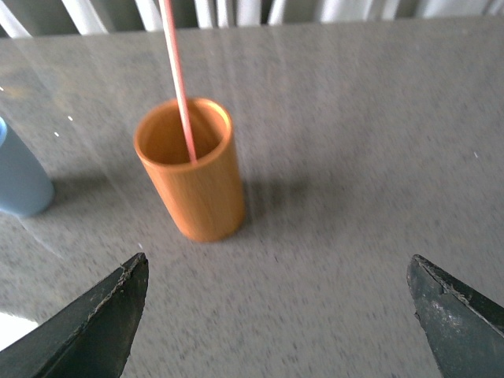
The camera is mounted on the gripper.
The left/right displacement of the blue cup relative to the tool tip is 25.2 centimeters to the left.
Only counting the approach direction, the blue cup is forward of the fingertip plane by 21.5 centimeters.
